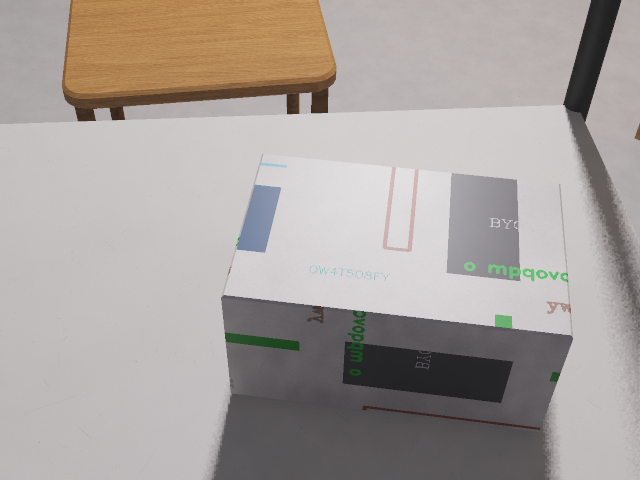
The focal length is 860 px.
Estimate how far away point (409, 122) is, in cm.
46.1
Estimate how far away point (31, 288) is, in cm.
37.6
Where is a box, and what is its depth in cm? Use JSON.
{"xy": [399, 292], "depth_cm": 29.9}
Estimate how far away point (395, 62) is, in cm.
221.0
